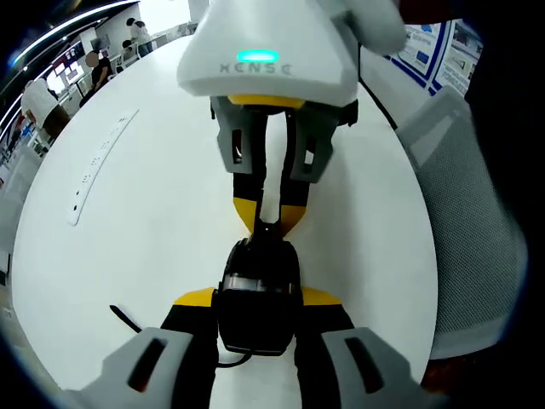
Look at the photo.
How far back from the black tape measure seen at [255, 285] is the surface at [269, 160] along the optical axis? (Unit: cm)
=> approximately 14.5 cm
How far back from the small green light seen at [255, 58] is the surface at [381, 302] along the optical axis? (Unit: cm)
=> approximately 11.5 cm
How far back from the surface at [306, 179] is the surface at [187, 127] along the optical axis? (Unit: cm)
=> approximately 12.3 cm
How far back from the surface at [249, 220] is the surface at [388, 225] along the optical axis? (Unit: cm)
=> approximately 2.9 cm
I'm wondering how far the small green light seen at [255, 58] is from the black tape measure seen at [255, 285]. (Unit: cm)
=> approximately 8.7 cm
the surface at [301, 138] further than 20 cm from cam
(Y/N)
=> N
